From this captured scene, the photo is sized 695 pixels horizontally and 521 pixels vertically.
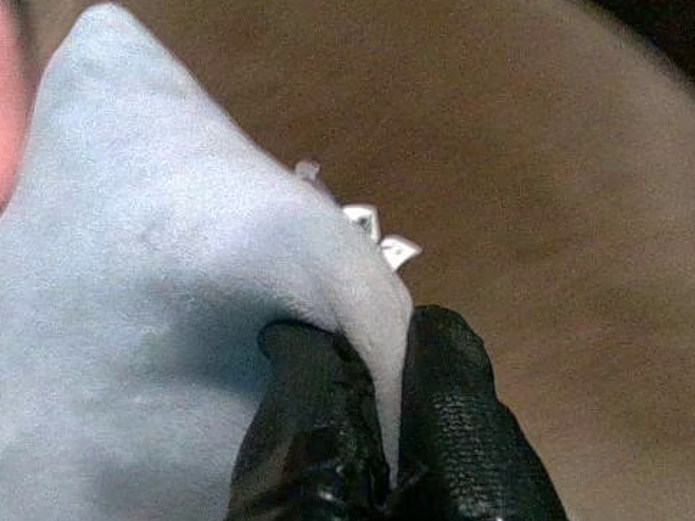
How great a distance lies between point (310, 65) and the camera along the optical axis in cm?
27.2

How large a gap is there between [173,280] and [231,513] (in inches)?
1.44

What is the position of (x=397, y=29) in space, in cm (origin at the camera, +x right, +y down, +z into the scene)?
(2.6, -12.2, 31.1)

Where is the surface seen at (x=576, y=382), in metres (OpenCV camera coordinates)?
(0.085, 0.046, 0.219)

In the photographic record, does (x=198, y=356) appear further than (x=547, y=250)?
No

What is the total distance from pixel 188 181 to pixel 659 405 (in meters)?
0.208

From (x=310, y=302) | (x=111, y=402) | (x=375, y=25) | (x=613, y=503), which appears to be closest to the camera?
(x=310, y=302)

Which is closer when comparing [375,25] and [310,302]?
[310,302]

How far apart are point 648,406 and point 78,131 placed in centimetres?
21.7

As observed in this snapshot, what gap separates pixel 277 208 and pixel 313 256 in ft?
0.034

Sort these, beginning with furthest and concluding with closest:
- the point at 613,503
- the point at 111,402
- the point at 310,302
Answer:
the point at 613,503 → the point at 111,402 → the point at 310,302

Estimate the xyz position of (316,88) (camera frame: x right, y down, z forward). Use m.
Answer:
(-0.014, -0.077, 0.263)

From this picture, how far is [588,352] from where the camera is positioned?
0.226 meters

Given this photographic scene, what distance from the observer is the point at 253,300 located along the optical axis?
0.082 metres

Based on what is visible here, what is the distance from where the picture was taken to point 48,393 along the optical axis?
0.357 ft

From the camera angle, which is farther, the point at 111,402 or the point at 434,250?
the point at 434,250

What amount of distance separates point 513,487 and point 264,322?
39 millimetres

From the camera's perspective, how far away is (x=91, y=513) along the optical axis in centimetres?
10.2

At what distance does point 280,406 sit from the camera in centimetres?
6.8

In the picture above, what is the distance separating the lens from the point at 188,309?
0.288 ft

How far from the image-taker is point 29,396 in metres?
0.112

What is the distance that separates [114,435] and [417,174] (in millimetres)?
174

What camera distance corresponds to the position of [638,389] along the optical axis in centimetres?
22.6
